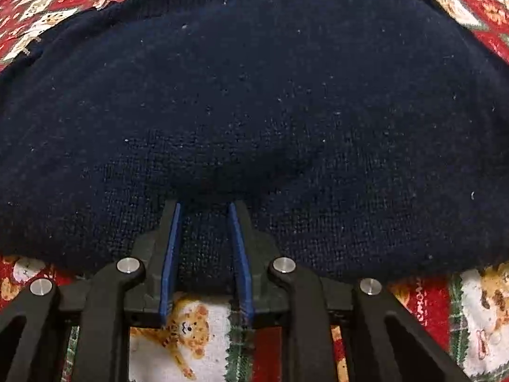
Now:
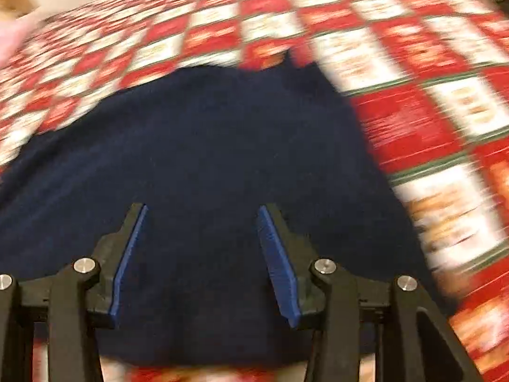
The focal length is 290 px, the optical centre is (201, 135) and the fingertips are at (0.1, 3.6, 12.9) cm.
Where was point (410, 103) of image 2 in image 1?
[495, 46]
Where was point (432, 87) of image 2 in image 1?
[508, 40]
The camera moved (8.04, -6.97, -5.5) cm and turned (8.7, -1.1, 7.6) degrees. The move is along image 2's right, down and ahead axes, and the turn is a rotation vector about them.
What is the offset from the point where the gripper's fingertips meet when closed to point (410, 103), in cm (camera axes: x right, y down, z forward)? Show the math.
Match in image 1: (495, 46)
Lens distortion: too large to triangulate
Depth ≈ 22.0 cm
Right of the camera ≈ 19.7 cm
Down from the camera ≈ -3.0 cm
From the fingertips = (right, down, depth) - fingertips = (19.7, -3.0, 22.0) - (0.1, 3.6, 12.9) = (19.6, -6.6, 9.1) cm
If I closed now, would that point be between the fingertips? no
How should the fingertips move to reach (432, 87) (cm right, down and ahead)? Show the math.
Match in image 1: (508, 40)
Lens distortion: too large to triangulate
Depth ≈ 22.1 cm
Right of the camera ≈ 23.4 cm
Down from the camera ≈ -4.9 cm
From the fingertips = (right, down, depth) - fingertips = (23.4, -4.9, 22.1) - (0.1, 3.6, 12.9) = (23.3, -8.5, 9.2) cm
If I closed now, would that point be between the fingertips? no
